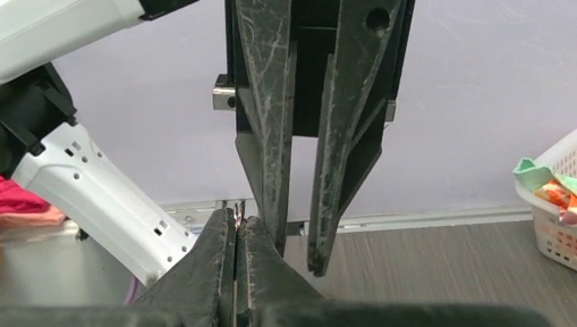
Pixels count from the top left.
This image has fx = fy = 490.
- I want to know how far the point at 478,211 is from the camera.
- About 73.7 centimetres.
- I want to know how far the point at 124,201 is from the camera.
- About 42.4 centimetres.
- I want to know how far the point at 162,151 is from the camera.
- About 74.9 centimetres.
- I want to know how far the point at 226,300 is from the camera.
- About 8.3 centimetres.
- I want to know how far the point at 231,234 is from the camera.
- About 12.2 centimetres.
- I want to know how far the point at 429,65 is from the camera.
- About 67.7 centimetres.
